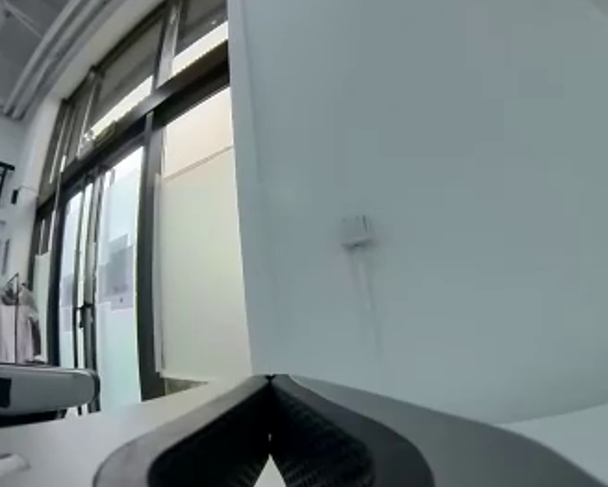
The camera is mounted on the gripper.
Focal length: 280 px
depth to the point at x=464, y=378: 2 ft
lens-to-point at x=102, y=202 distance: 7 ft
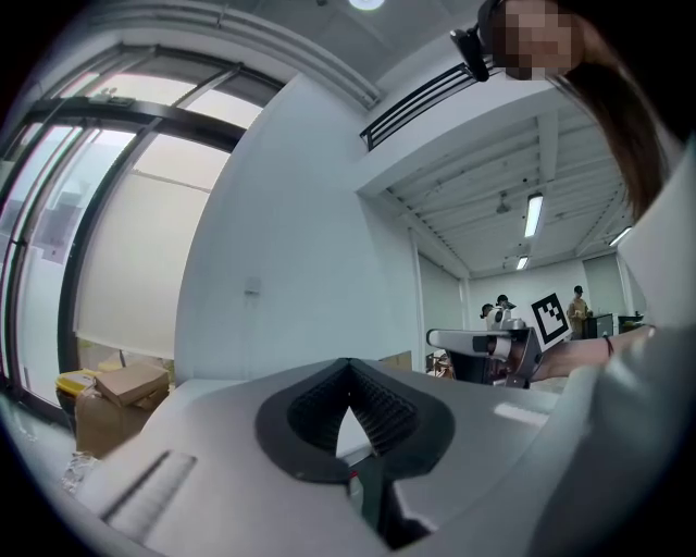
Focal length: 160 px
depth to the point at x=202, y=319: 2 ft
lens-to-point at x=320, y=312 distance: 4 ft
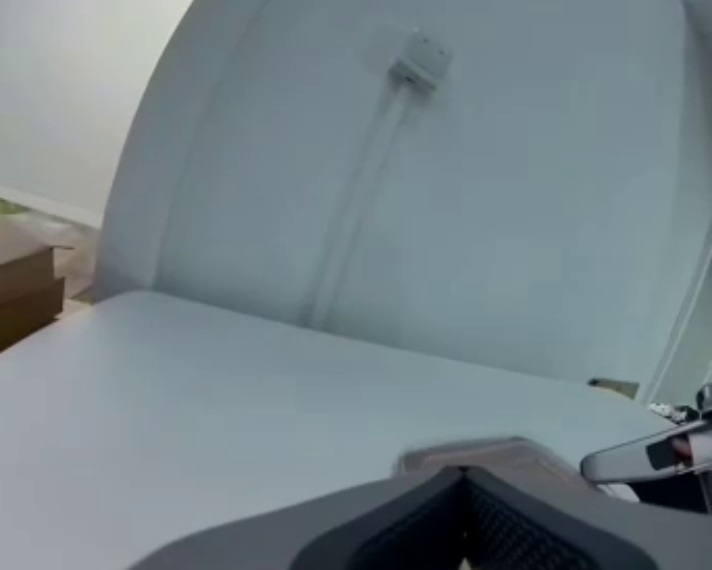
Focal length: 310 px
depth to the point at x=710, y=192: 3 ft
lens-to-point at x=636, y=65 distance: 2 ft
